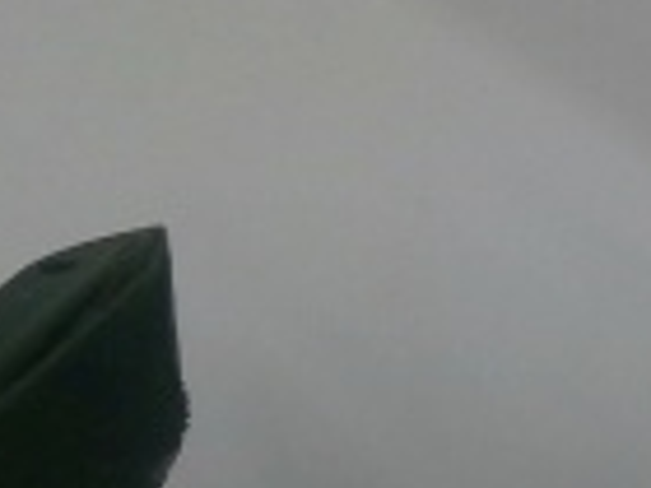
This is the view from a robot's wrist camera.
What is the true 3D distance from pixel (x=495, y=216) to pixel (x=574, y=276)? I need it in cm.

2.1 cm.

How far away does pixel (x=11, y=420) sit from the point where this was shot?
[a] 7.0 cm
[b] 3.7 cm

[a] 7.0 cm

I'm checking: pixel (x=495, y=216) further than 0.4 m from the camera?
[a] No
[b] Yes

[a] No

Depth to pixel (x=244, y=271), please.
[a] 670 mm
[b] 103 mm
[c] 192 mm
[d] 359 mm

[c] 192 mm

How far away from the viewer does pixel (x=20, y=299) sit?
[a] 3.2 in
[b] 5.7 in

[a] 3.2 in

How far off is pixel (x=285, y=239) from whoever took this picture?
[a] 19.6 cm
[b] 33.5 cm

[a] 19.6 cm

